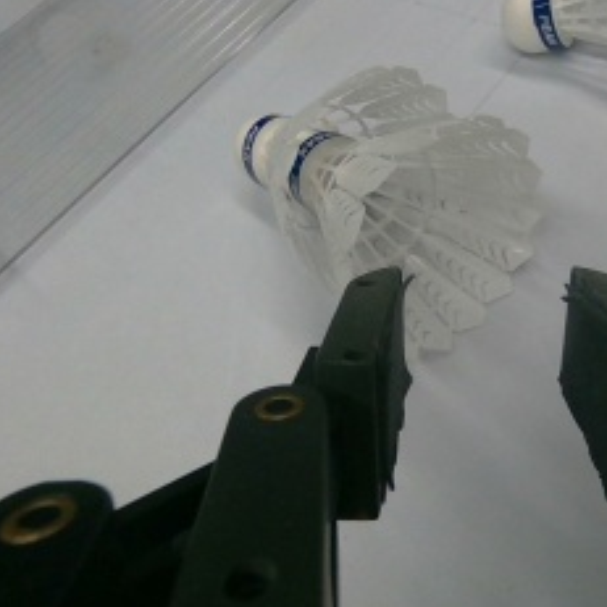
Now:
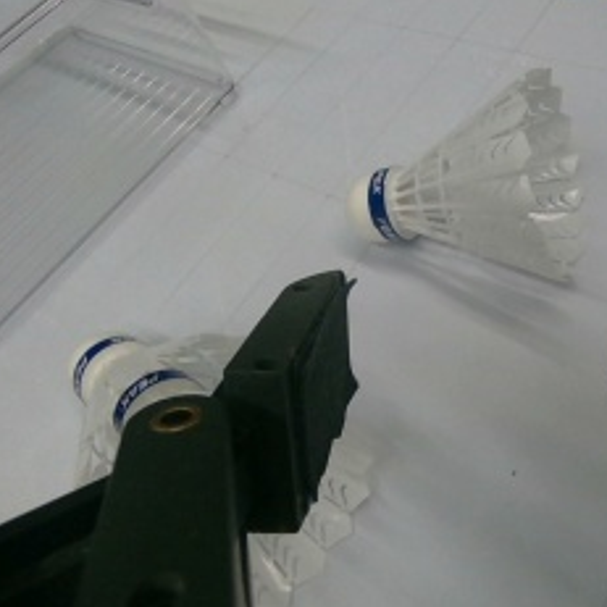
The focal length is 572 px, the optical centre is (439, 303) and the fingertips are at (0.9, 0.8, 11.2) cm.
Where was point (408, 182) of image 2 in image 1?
out of view
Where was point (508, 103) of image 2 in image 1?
out of view
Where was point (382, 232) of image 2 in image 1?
[541, 33]
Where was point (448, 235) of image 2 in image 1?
out of view
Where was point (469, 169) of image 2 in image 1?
out of view
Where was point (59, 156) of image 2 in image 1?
out of view
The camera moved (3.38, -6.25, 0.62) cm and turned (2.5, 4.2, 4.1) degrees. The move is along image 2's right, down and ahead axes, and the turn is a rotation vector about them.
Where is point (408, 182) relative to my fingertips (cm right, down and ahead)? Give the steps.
Same point in image 1: out of view, so can't triangulate
Depth ≈ 18.7 cm
Right of the camera = (x − centre x) × depth ÷ focal length = (408 − 439) × 18.7 ÷ 572 = -1.0 cm
Down from the camera = (y − centre y) × depth ÷ focal length = (182 − 303) × 18.7 ÷ 572 = -4.0 cm
Offset = (right, down, depth) − fingertips = (-1.0, -4.0, 18.7) − (0.9, 0.8, 11.2) = (-1.9, -4.8, 7.5) cm
Between the fingers? no
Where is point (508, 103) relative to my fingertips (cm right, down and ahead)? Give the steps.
Same point in image 1: out of view, so can't triangulate
Depth ≈ 15.8 cm
Right of the camera = (x − centre x) × depth ÷ focal length = (508 − 439) × 15.8 ÷ 572 = 1.9 cm
Down from the camera = (y − centre y) × depth ÷ focal length = (103 − 303) × 15.8 ÷ 572 = -5.5 cm
Offset = (right, down, depth) − fingertips = (1.9, -5.5, 15.8) − (0.9, 0.8, 11.2) = (1.0, -6.3, 4.6) cm
Between the fingers? no
